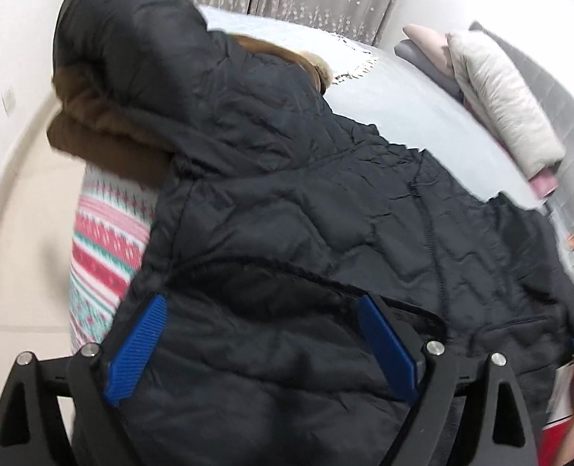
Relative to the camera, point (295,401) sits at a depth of 147 mm.
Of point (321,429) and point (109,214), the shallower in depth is point (321,429).
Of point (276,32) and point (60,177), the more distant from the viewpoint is point (276,32).
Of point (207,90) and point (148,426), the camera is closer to point (148,426).
